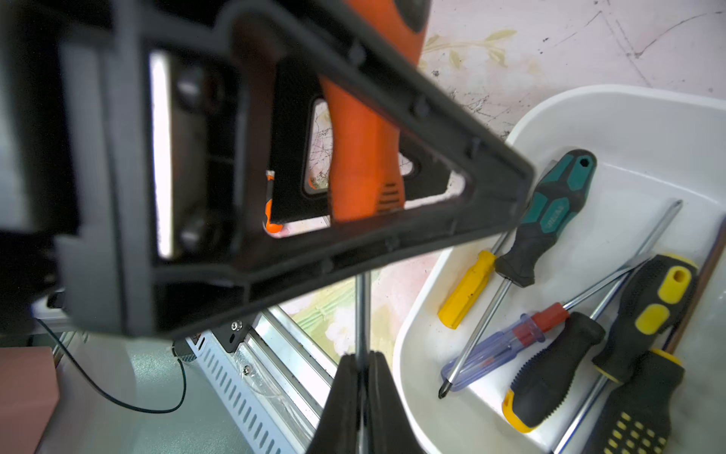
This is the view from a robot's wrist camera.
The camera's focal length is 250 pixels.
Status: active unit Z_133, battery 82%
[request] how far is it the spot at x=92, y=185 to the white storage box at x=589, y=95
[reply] roughly 24.3 centimeters
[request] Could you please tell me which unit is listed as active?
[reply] Z_133
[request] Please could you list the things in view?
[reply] Black gripper, screwdrivers, white bin, metal rail, black cable
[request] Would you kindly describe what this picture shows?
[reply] A black gripper holds an orange-handled tool with a metal shaft beside a white bin containing several screwdrivers, on a worn, pale surface.
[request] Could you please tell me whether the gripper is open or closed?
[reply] Closed, around a screwdriver
